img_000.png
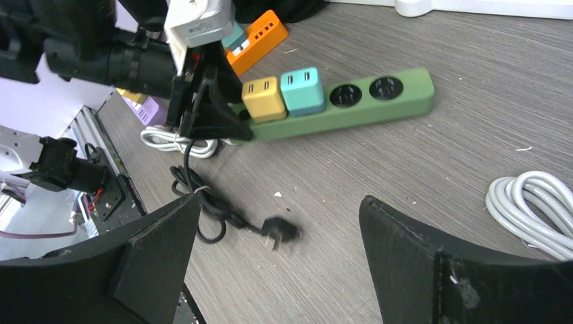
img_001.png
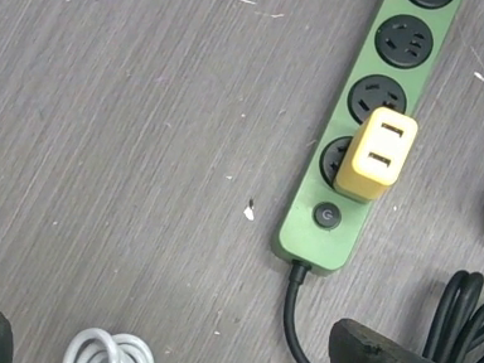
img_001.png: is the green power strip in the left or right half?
right

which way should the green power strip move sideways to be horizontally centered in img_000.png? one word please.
left

